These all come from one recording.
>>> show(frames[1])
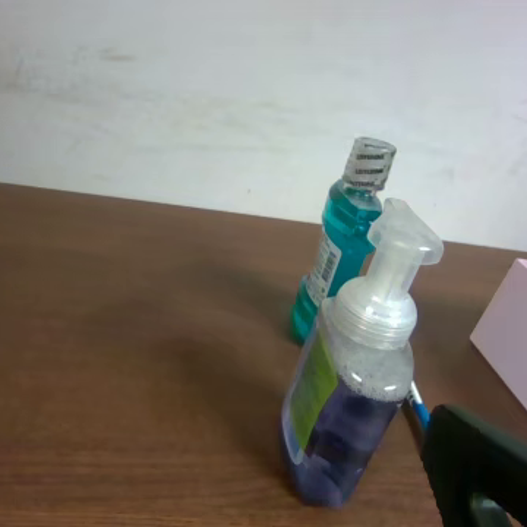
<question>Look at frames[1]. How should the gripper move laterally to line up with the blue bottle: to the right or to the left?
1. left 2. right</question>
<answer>2</answer>
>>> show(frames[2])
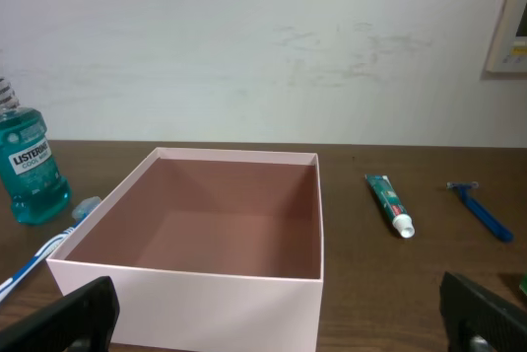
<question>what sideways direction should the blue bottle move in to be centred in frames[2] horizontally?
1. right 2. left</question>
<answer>1</answer>
